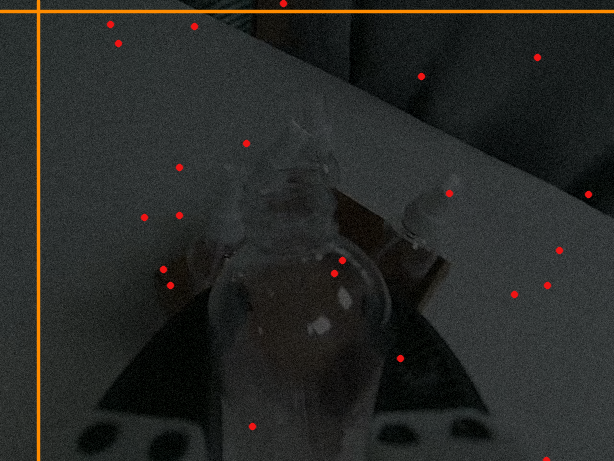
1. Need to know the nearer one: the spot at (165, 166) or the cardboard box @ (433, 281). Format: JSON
{"result": "cardboard box @ (433, 281)"}
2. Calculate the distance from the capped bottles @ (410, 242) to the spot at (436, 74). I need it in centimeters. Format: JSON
{"result_cm": 28.9}
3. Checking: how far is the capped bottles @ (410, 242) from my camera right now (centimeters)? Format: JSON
{"result_cm": 26.8}
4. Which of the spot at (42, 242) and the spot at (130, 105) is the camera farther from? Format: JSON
{"result": "spot at (130, 105)"}
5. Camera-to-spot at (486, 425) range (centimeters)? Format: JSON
{"result_cm": 7.7}
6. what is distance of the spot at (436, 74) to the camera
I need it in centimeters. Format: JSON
{"result_cm": 48.1}
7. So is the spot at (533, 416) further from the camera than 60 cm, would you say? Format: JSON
{"result": false}
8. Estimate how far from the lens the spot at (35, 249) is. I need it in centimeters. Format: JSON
{"result_cm": 32.7}
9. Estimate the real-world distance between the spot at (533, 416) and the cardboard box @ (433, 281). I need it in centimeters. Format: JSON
{"result_cm": 12.8}
